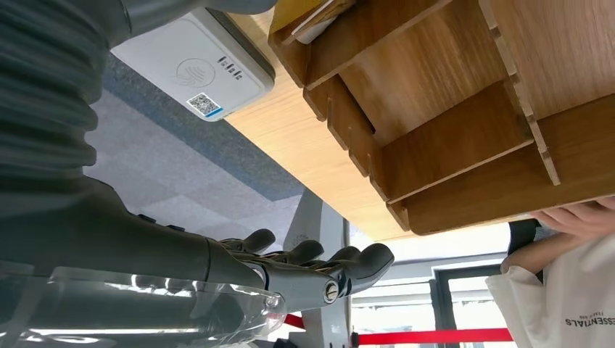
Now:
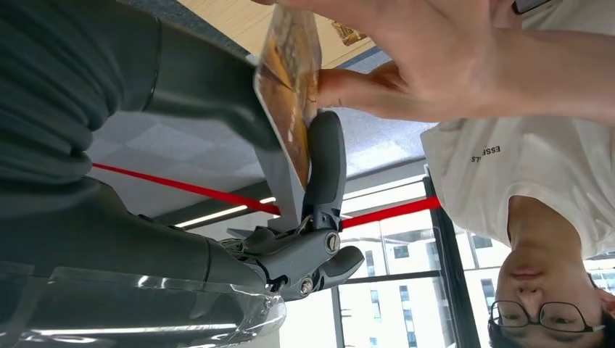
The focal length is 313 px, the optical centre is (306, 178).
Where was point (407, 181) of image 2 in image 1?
[412, 281]
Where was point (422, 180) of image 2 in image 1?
[428, 282]
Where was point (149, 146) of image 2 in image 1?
[165, 212]
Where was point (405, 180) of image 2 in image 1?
[410, 280]
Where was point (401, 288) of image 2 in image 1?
out of view
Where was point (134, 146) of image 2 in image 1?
[150, 209]
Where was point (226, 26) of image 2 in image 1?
[339, 205]
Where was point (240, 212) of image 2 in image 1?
hidden
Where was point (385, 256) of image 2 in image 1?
out of view
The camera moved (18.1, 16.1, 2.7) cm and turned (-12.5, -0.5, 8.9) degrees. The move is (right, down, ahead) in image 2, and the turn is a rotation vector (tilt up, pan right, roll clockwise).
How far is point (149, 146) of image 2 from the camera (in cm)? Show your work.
In image 1: (165, 212)
Lens distortion: small
Corrected for the turn = (165, 212) rotated by (12.5, 0.5, -8.9) degrees = (171, 165)
Shift in x = 171 - 149 = 22 px
Pixels from centre = 171 - 306 = -135 px
Depth = (focal length * move right - pixels from centre * move ahead) / shift = (313 * 18.1 - (-135) * 2.7) / 22 = (5665.3 - (-364.5)) / 22 = 6029.8 / 22 = 274.1 cm
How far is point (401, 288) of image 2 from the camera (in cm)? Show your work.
In image 1: out of view, so can't triangulate
Depth by eye ~ 363.1 cm
